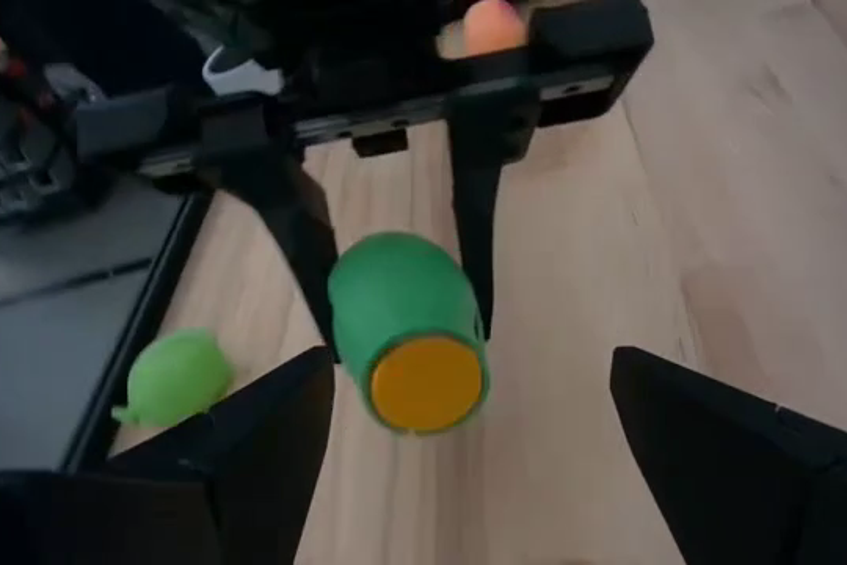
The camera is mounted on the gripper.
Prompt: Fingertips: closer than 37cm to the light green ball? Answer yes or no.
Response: Yes.

